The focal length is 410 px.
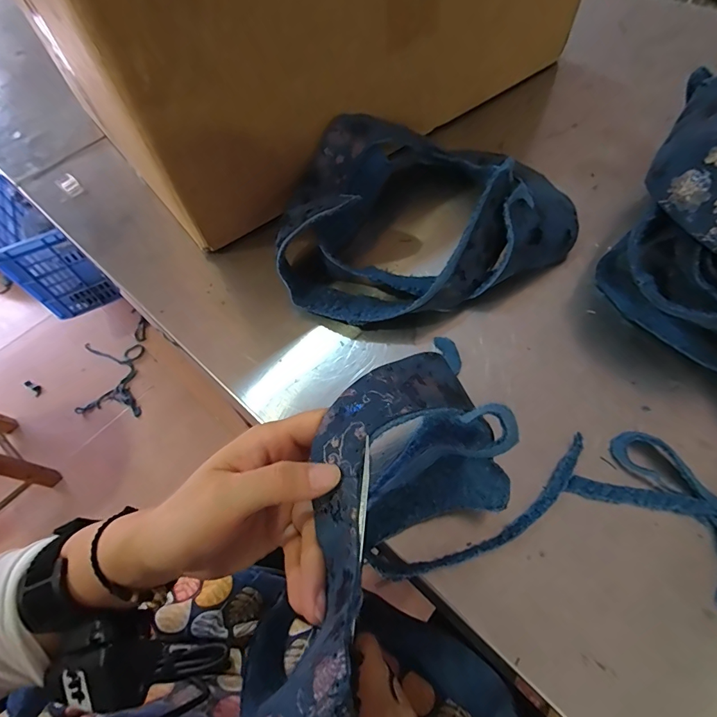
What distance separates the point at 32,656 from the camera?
238mm

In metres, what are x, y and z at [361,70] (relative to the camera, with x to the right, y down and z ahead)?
(0.002, -0.240, 0.343)

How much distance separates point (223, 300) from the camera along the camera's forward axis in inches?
13.92

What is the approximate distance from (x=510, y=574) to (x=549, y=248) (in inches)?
9.65

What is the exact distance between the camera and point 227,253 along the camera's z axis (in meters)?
0.385

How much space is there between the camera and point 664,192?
28.2 centimetres

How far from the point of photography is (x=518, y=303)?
0.337m

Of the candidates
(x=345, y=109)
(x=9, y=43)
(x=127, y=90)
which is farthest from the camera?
(x=9, y=43)

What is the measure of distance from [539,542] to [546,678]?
0.066 metres

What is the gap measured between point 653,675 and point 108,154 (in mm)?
646

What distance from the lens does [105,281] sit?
3.916ft

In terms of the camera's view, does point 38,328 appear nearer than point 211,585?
No

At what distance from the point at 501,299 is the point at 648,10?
57.9cm

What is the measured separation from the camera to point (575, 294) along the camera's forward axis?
1.104 feet

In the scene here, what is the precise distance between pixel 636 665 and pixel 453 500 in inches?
4.63

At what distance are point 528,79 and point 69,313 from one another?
1.315 metres

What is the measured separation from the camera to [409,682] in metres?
0.416

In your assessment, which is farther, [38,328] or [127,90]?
[38,328]

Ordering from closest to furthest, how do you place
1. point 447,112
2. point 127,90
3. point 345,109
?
1. point 127,90
2. point 345,109
3. point 447,112

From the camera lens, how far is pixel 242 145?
333 mm

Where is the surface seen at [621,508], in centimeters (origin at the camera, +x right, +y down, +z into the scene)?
(16.1, 9.1, 25.1)

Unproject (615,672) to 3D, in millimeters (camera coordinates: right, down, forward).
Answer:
(132, 161, 211)

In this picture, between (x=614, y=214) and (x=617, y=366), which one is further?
(x=614, y=214)
